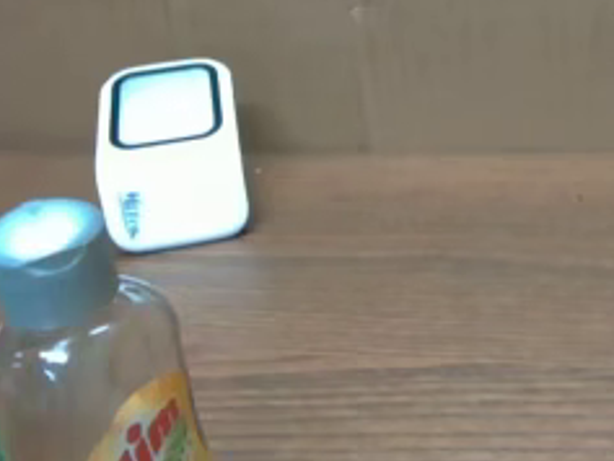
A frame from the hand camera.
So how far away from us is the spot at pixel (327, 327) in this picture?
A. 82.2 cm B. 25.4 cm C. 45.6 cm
C. 45.6 cm

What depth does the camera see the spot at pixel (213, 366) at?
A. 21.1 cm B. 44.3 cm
B. 44.3 cm

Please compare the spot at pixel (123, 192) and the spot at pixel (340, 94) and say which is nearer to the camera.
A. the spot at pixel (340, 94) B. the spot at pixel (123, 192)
B. the spot at pixel (123, 192)

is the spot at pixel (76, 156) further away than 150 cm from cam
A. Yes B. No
B. No

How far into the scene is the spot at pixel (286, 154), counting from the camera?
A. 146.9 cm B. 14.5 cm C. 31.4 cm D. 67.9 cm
D. 67.9 cm

